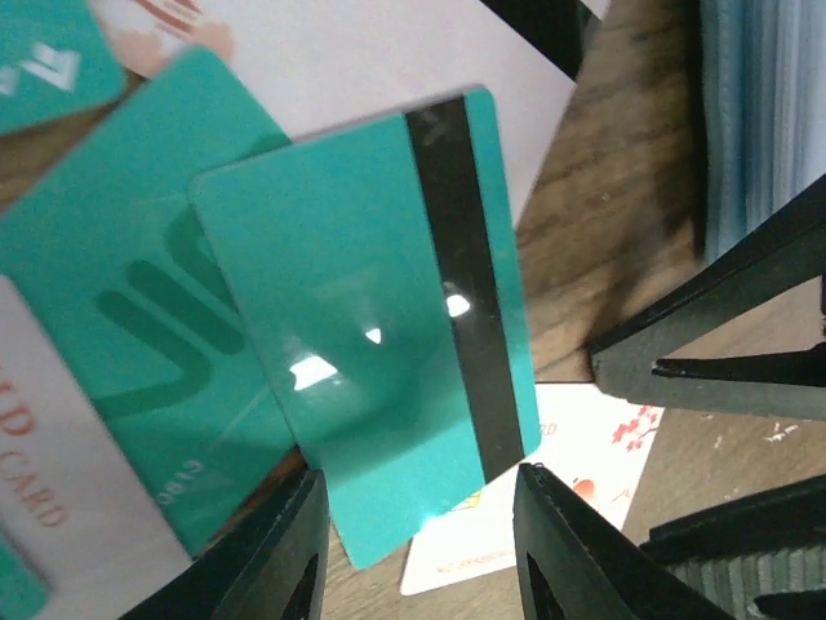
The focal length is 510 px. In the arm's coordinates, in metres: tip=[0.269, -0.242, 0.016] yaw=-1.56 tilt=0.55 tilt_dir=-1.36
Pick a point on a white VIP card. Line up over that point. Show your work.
White VIP card: pixel (598, 435)
Going straight down, the gripper lands at: (392, 467)
Offset right in the image ~ 0.066 m
Offset up in the image ~ -0.015 m (measured in the arm's xy plane; from this camera angle, the point appears above the landing spot)
Image right, in the arm's axes = (cos(yaw), sin(yaw)) = (cos(-1.56), sin(-1.56)) = (0.011, -1.000)
Image up, in the arm's axes = (-sin(yaw), cos(yaw)) = (1.000, 0.011)
Move = offset right * image right + offset up * image up = 0.066 * (0.011, -1.000) + (-0.015) * (1.000, 0.011) = (-0.014, -0.066) m
Target = tip + move = (0.269, -0.242) + (-0.014, -0.066) = (0.255, -0.308) m
Distance to move = sqrt((-0.014)**2 + (-0.066)**2) = 0.067 m
Lined up already (within 0.02 m)? 0.067 >= 0.02, so no
